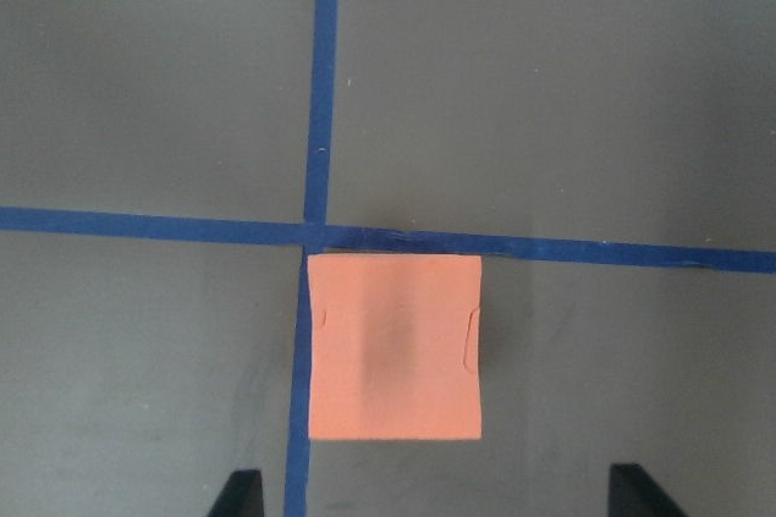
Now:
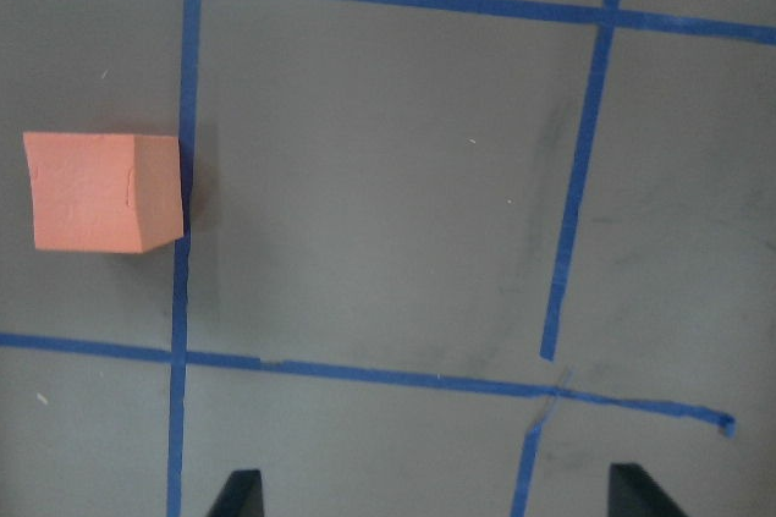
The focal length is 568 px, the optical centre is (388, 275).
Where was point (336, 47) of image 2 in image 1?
out of view
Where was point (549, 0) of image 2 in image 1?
[232, 221]
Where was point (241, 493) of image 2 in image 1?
on the gripper
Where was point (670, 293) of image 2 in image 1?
out of view
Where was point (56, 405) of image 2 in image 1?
out of view
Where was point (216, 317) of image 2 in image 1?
out of view
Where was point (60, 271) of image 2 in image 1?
out of view
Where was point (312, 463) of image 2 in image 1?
out of view
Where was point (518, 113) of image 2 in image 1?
[207, 366]
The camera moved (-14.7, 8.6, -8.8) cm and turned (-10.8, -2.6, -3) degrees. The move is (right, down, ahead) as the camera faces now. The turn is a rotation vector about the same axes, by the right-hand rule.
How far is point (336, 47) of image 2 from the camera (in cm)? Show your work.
Match in image 1: out of view, so can't triangulate
Depth by eye ≈ 33.4 cm
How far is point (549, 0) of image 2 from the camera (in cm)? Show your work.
Match in image 1: (232, 221)
Lens distortion: small
With the camera's turn undone = (232, 221) rotated by (10.8, 2.6, 3) degrees = (260, 103)
Shift in x = 260 - 549 = -289 px
Pixels from centre = 260 - 388 = -128 px
Depth = (focal length × move right - pixels from centre × move ahead) / shift = (568 × (-14.7) - (-128) × (-8.8)) / (-289) = (-8349.6 - 1126.4) / (-289) = -9476 / (-289) = 32.8 cm
